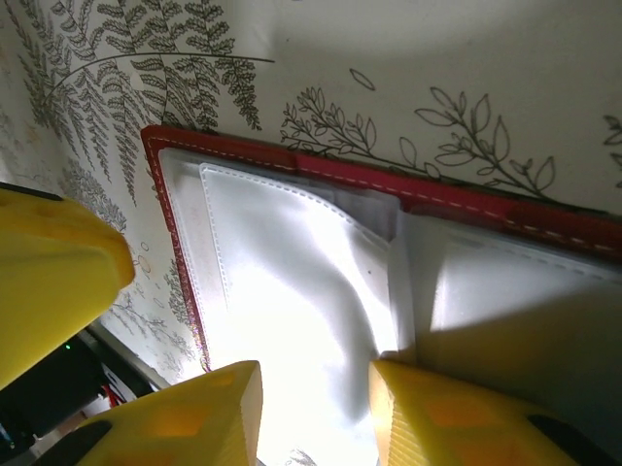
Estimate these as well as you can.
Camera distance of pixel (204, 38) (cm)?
around 8.6 cm
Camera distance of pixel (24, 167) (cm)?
around 23.1 cm
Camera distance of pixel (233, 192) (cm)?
around 9.5 cm
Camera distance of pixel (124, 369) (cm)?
around 28.9 cm
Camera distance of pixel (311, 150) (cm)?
around 8.1 cm
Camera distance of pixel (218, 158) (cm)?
around 9.8 cm
